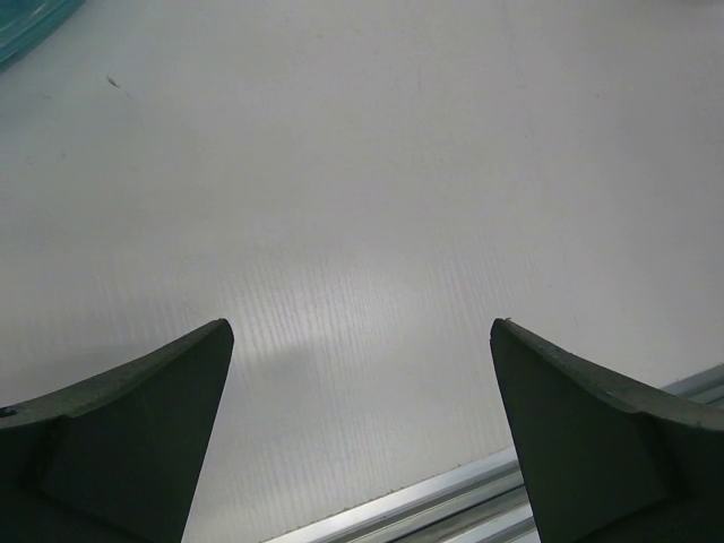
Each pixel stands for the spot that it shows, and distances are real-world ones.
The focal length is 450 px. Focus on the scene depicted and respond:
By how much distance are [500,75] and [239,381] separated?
12.02 inches

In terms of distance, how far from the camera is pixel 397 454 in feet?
0.920

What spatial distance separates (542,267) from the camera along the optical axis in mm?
343

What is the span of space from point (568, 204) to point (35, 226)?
1.196 ft

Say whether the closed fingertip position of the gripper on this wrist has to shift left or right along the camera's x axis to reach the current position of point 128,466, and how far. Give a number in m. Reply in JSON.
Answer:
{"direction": "left", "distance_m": 0.044}

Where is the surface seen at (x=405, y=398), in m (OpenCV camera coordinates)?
(0.026, 0.078, 0.287)

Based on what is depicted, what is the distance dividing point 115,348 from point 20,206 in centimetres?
8.8

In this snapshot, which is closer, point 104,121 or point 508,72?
point 104,121

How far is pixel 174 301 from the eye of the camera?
0.246 metres

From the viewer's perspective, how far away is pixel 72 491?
0.228ft

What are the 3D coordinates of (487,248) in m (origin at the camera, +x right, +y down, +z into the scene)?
(0.090, -0.022, 0.326)

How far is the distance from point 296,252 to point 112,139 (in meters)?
0.121

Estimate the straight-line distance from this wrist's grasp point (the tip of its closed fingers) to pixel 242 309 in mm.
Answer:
129

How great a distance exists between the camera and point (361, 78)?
309 millimetres

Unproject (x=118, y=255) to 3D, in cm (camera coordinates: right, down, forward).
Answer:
(-13.4, -1.3, 23.9)

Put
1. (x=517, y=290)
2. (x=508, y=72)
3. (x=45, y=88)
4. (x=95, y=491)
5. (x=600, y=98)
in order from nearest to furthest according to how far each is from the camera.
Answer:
(x=95, y=491) < (x=45, y=88) < (x=517, y=290) < (x=508, y=72) < (x=600, y=98)

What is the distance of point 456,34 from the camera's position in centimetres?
34.6

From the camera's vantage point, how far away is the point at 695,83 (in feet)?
1.469

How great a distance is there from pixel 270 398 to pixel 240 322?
0.047m

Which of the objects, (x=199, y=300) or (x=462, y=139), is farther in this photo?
(x=462, y=139)

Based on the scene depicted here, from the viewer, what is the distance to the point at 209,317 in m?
0.251

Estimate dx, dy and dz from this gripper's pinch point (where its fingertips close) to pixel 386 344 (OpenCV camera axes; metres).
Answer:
(0.015, 0.025, 0.138)

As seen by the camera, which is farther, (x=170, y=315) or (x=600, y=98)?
(x=600, y=98)

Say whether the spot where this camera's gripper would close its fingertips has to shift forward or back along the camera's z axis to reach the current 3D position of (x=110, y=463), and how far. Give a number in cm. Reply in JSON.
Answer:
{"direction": "back", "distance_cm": 7.0}

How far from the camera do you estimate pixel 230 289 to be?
25.8cm

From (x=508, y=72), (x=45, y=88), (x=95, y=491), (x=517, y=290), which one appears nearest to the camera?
(x=95, y=491)

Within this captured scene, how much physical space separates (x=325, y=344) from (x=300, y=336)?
0.016 m
